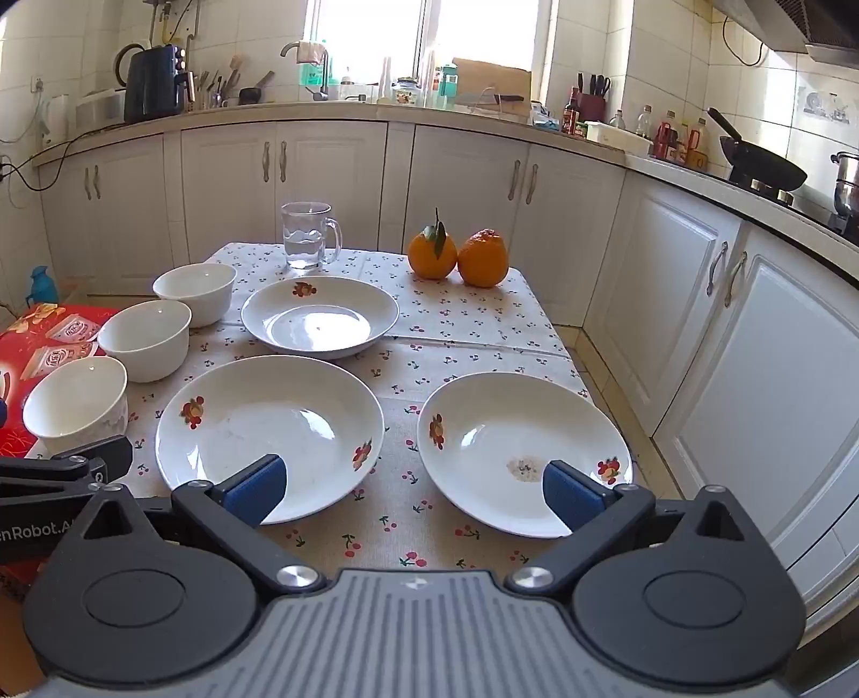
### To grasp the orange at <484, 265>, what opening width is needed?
about 3.2 inches

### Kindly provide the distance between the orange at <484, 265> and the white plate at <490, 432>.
about 13.0 inches

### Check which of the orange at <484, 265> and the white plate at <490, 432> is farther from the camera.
the orange

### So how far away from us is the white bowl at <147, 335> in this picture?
about 14.7 inches

